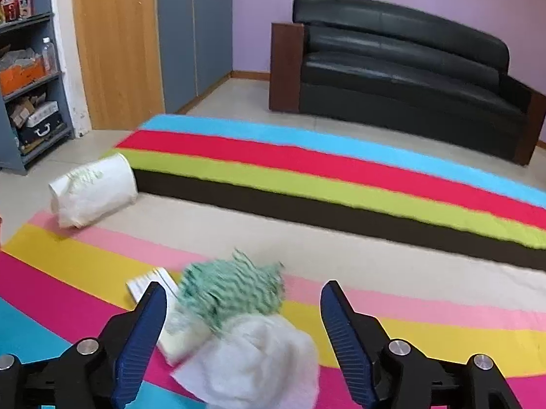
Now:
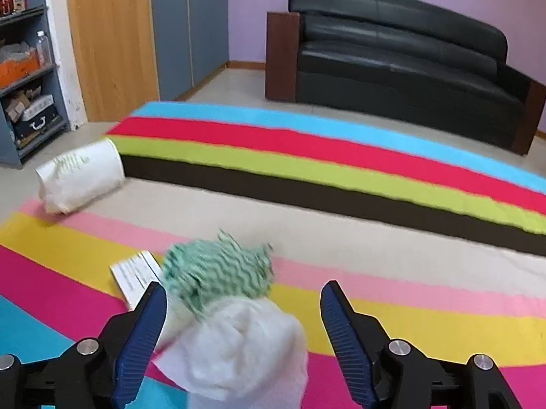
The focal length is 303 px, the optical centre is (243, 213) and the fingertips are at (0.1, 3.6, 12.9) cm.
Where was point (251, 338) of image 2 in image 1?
[269, 354]
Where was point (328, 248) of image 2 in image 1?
[335, 265]
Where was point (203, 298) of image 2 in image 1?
[222, 315]
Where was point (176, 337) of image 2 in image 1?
[194, 352]
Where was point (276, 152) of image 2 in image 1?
[284, 169]
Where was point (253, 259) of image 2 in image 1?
[266, 276]
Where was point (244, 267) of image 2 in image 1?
[257, 285]
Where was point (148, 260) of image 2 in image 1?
[164, 276]
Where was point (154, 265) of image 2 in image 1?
[169, 282]
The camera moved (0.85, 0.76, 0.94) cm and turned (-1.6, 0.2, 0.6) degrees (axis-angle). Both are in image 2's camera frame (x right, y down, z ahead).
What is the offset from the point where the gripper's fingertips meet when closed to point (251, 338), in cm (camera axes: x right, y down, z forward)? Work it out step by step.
Match in image 1: (269, 354)
Lens distortion: too large to triangulate
Depth by eye ≈ 12.5 cm
Right of the camera ≈ 0.3 cm
Down from the camera ≈ 5.5 cm
From the fingertips = (right, down, depth) - fingertips = (0.3, 5.5, 12.5) - (0.1, 3.6, 12.9) = (0.2, 1.9, -0.4) cm
If I closed now, would that point be between the fingertips? maybe
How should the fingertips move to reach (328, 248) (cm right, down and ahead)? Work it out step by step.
Match in image 1: (335, 265)
Lens distortion: small
Corrected for the turn = (335, 265) rotated by (1.6, -0.2, -0.6) degrees = (334, 255)
Disparity in y = 255 - 248 = 7 px, too small to triangulate
Depth by eye ≈ 22.7 cm
Right of the camera ≈ 6.6 cm
Down from the camera ≈ 2.7 cm
From the fingertips = (right, down, depth) - fingertips = (6.6, 2.7, 22.7) - (0.1, 3.6, 12.9) = (6.5, -0.9, 9.8) cm
If I closed now, would that point be between the fingertips? no
